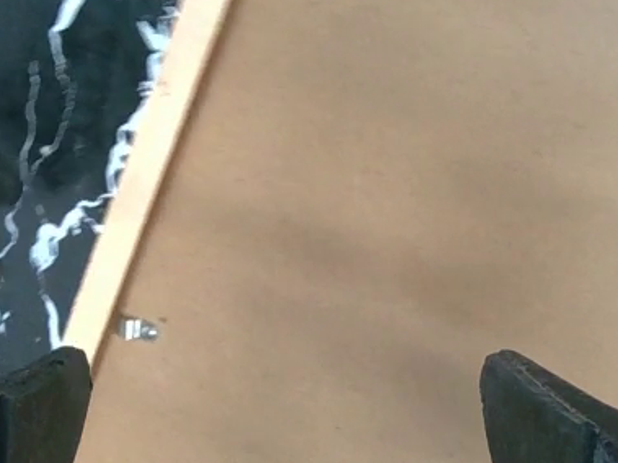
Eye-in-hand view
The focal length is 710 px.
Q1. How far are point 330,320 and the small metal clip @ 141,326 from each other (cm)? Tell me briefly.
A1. Around 7.4 cm, point to point.

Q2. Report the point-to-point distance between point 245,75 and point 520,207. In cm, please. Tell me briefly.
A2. Roughly 9.4 cm.

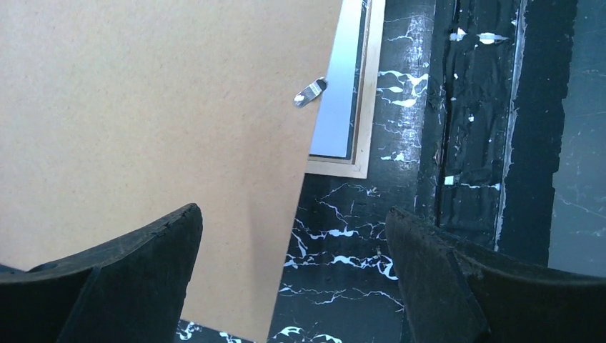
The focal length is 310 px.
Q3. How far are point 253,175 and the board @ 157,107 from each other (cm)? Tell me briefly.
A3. Around 7.7 cm, point to point.

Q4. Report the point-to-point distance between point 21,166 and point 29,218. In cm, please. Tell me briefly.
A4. Roughly 4.2 cm.

